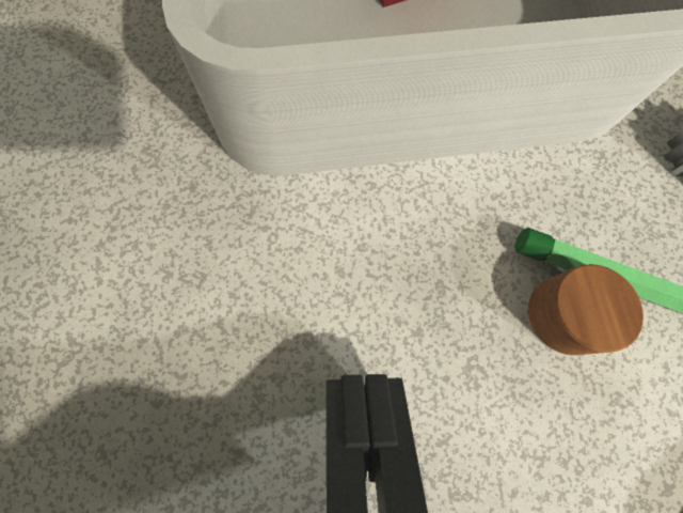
Query: How far is the cylinder seen at (586, 311) from me, looking through this camera?
Result: approximately 131mm
Query: Does the gap between the lens and the pencil seen at (574, 257) exceed 200mm?
Result: no
Query: What depth would a depth sensor at the camera report for the surface at (505, 120)?
Result: approximately 149mm
